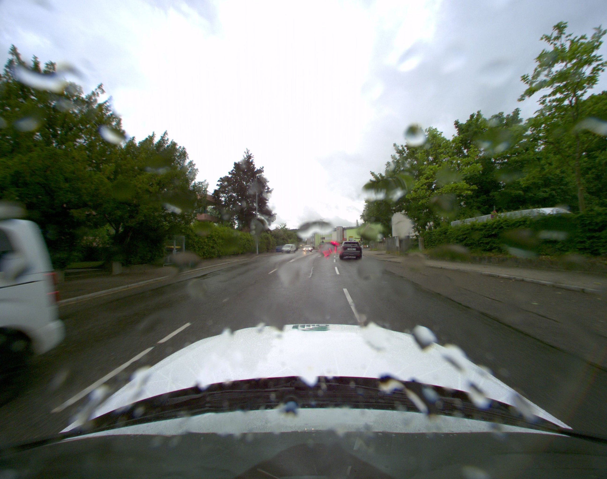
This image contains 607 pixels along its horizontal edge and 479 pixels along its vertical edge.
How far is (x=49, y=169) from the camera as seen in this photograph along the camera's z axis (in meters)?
6.85

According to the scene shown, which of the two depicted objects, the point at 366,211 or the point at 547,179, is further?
the point at 366,211

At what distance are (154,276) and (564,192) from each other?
90.6ft

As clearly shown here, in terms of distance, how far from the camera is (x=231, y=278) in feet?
31.7

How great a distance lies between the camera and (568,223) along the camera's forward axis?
8.52 m

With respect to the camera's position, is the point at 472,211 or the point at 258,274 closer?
the point at 258,274

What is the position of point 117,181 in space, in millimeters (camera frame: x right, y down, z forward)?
(-7909, -2315, 9466)

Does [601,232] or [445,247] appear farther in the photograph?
[445,247]

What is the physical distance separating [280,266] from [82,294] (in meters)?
11.0

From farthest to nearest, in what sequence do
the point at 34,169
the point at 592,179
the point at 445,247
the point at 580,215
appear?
the point at 592,179, the point at 445,247, the point at 580,215, the point at 34,169

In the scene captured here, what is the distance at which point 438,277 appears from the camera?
869 centimetres

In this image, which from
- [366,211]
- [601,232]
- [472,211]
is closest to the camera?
[601,232]

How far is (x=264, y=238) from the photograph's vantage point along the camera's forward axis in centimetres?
3725

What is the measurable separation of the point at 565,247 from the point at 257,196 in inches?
1192

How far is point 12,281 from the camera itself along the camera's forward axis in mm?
2354

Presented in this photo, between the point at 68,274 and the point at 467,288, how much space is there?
8.91m

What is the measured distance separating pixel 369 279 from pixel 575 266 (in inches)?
277

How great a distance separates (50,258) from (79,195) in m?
7.29

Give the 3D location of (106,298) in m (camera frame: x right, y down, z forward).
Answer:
(-2.79, 0.83, 3.14)

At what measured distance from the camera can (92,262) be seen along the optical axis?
9.99ft

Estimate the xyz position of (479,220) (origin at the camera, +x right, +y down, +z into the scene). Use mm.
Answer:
(9440, -975, 12517)

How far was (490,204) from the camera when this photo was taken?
18797mm

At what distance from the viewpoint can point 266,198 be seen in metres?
37.3
